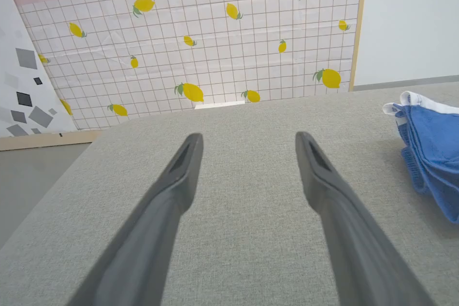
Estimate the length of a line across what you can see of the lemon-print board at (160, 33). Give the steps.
Actual size ≈ 125.8 cm
Edges: (37, 52), (358, 3)
Size in pixels = √((358 - 37)² + (52 - 3)²) = 325 px
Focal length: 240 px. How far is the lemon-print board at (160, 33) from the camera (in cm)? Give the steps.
Depth = focal length × actual size / size in pixels = 240 × 125.8 / 325 = 92.9 cm
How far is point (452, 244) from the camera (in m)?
0.205
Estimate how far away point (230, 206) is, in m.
0.270
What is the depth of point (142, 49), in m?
0.923
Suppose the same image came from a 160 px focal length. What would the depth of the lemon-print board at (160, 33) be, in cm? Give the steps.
Depth = focal length × actual size / size in pixels = 160 × 125.8 / 325 = 61.9 cm
